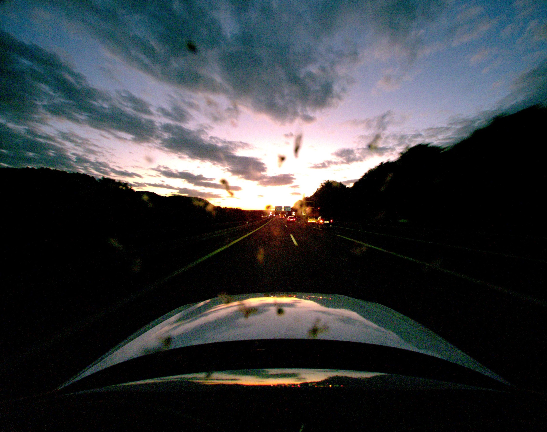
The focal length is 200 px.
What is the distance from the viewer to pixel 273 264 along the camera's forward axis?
662 cm

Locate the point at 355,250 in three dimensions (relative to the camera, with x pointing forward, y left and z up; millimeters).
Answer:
(8856, -3402, -1535)

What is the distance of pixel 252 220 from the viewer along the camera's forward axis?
27.8 meters

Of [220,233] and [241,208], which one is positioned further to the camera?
[241,208]

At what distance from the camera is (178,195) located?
35.7 feet

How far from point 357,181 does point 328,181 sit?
22285 mm

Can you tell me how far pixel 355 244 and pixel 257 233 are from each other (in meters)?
9.85

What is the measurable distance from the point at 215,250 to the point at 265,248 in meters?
2.44

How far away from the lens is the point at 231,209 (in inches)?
812

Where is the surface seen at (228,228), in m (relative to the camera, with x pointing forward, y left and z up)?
(15.08, 3.64, -1.01)

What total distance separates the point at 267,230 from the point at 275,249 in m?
14.3

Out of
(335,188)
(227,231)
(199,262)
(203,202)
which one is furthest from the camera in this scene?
(335,188)

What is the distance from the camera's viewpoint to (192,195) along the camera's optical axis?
11577 millimetres

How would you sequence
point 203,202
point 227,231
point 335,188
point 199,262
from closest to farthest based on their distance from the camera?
point 199,262
point 203,202
point 227,231
point 335,188

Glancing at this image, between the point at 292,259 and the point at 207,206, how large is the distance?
22.6ft

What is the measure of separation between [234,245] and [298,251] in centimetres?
379

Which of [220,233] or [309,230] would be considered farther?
[309,230]

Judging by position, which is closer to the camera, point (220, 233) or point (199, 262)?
point (199, 262)

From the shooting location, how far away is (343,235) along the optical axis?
1535 centimetres

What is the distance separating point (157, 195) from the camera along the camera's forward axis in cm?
964

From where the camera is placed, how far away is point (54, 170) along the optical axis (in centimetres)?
7907

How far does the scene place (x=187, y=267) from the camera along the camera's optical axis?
633 centimetres

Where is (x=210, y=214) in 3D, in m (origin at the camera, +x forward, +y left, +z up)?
(14.18, 4.66, 0.01)
